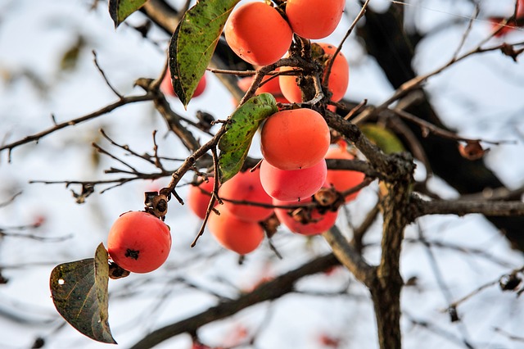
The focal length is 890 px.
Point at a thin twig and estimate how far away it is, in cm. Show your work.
Pixel: (105, 76)
Edge pixels: (92, 51), (120, 99)
Size in the image = sqrt((120 - 92)^2 + (99 - 51)^2) = 56 px
True size: about 5.7 cm
Distance = focal length * true size / size in the image = 890 * 5.7 / 56 = 90.6 cm
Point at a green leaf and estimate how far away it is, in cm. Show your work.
Pixel: (83, 295)
Edge pixels: (77, 260), (92, 338)
Size in the image = sqrt((92 - 77)^2 + (338 - 260)^2) = 79 px
True size: about 6.1 cm
Distance = focal length * true size / size in the image = 890 * 6.1 / 79 = 68.7 cm
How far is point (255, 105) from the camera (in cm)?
66.8
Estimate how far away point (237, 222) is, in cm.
97.4
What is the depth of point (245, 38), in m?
0.696
